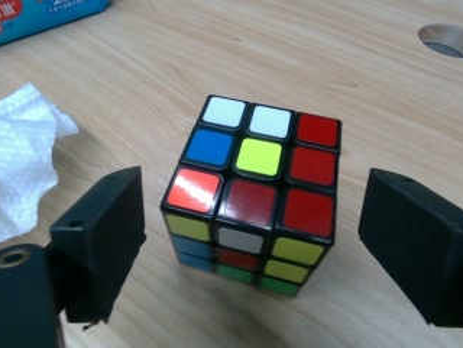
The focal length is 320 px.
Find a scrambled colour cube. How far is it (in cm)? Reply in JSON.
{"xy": [251, 192], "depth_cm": 9.1}
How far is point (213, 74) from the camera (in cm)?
22.8
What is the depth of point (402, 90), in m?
0.219
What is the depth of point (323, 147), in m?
0.104
